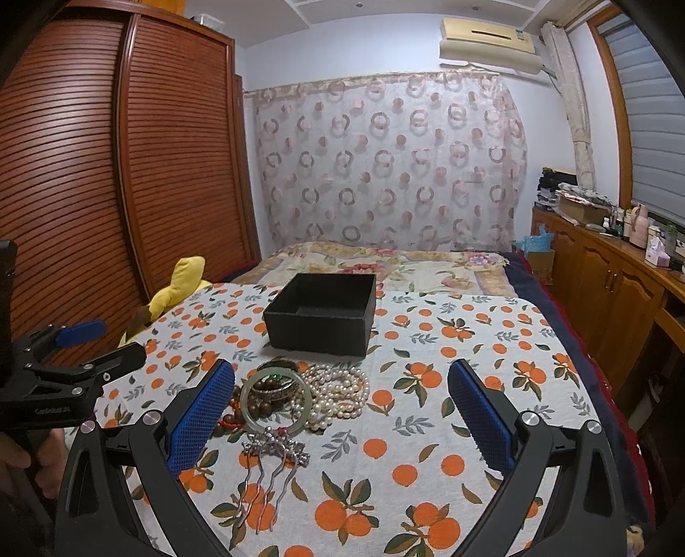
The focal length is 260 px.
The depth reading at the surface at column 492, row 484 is 14.3 cm.
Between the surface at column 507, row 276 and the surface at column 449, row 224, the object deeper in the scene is the surface at column 449, row 224.
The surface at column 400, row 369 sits 28.8 cm from the camera.
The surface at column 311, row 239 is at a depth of 237.0 cm.
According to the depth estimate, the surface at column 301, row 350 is 33.2 cm from the camera.
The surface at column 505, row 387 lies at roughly 23.5 cm from the camera.
